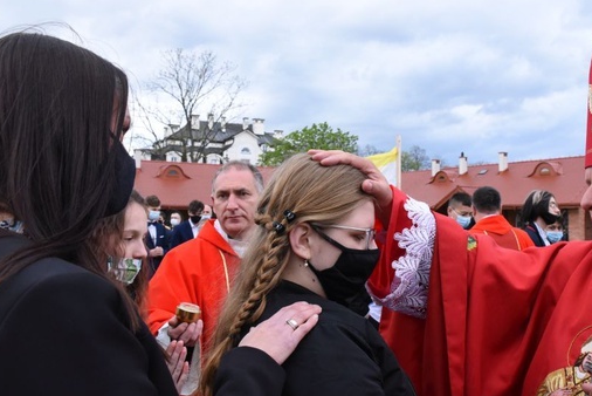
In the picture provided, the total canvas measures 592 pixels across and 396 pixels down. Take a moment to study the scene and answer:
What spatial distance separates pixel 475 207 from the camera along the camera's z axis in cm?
775

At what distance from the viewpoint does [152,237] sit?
10496 millimetres

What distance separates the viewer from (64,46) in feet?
4.50

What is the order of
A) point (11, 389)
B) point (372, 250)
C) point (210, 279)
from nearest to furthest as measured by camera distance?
1. point (11, 389)
2. point (372, 250)
3. point (210, 279)

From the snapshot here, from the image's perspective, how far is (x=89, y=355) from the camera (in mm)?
1057

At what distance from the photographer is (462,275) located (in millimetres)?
2371

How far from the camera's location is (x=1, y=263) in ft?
3.69

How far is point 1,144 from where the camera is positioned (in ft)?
4.22

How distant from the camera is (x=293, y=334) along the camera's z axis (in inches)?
62.7

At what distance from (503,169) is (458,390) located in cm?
2924

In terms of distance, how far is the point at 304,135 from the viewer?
136ft

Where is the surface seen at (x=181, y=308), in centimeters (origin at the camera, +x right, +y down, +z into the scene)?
(-47, 46, 260)

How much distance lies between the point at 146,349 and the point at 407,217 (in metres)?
1.41

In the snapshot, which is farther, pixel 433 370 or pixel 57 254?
pixel 433 370

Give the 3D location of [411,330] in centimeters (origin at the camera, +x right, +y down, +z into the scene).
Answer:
(48, 55, 252)

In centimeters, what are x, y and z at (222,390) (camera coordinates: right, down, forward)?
(-16, 44, 142)

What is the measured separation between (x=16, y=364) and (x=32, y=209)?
0.35 m

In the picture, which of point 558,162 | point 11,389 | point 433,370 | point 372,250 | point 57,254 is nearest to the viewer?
point 11,389

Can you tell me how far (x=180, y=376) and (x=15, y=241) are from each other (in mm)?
1625

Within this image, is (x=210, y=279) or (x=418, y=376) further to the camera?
(x=210, y=279)

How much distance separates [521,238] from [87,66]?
641cm

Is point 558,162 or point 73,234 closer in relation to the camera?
point 73,234

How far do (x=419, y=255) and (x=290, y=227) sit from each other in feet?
2.25
